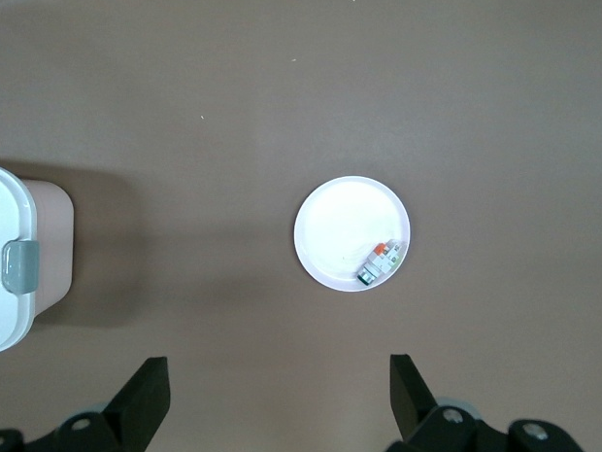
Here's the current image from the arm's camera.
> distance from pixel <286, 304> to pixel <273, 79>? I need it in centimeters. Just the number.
36.1
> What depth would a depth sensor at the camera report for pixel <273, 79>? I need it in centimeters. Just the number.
58.4
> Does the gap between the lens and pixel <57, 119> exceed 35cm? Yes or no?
yes
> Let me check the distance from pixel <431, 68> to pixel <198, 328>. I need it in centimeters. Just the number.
56.3
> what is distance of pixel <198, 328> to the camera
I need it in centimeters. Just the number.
62.7
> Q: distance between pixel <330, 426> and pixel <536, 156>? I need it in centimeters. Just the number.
56.8
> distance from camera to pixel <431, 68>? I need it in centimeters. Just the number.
58.4
